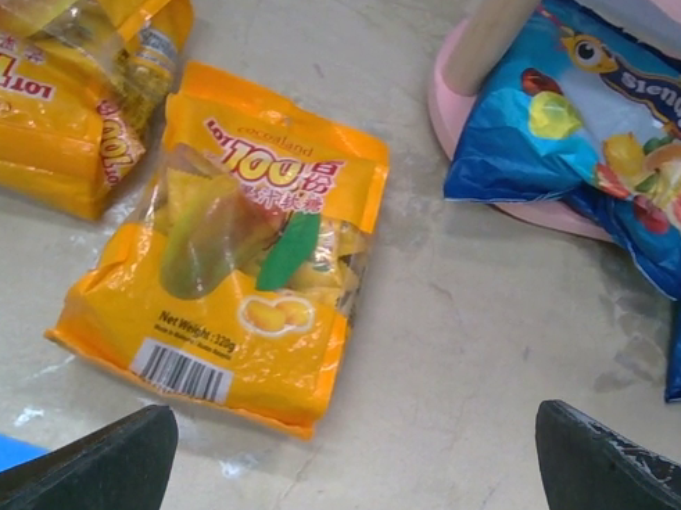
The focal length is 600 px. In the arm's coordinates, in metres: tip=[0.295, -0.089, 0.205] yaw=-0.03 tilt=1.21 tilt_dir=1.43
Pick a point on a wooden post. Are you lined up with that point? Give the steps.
Wooden post: at (475, 51)
Going straight down, the gripper lands at: (267, 483)
Offset right in the image ≈ 0.099 m
Offset up in the image ≈ 0.254 m
Image right, in the arm's axes = (cos(yaw), sin(yaw)) = (cos(-0.03), sin(-0.03)) = (1.000, -0.030)
Image up, in the arm's axes = (-sin(yaw), cos(yaw)) = (0.030, 1.000)
Move = offset right × image right + offset up × image up = 0.099 × (1.000, -0.030) + 0.254 × (0.030, 1.000) = (0.107, 0.251) m
Goal = tip + move = (0.295, -0.089) + (0.107, 0.251) = (0.402, 0.162) m
Distance to move = √(0.107² + 0.251²) = 0.273 m
Lined up (within 0.02 m)? 0.273 ≥ 0.02, so no
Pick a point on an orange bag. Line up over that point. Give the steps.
Orange bag: at (208, 312)
Going straight down, the gripper lands at: (267, 483)
Offset right in the image ≈ -0.039 m
Offset up in the image ≈ 0.069 m
Image right, in the arm's axes = (cos(yaw), sin(yaw)) = (cos(-0.03), sin(-0.03)) = (1.000, -0.030)
Image up, in the arm's axes = (-sin(yaw), cos(yaw)) = (0.030, 1.000)
Move = offset right × image right + offset up × image up = -0.039 × (1.000, -0.030) + 0.069 × (0.030, 1.000) = (-0.037, 0.070) m
Goal = tip + move = (0.295, -0.089) + (-0.037, 0.070) = (0.258, -0.019) m
Distance to move = √((-0.037)² + 0.070²) = 0.079 m
Lined up before moving (within 0.02 m)? 0.079 ≥ 0.02, so no
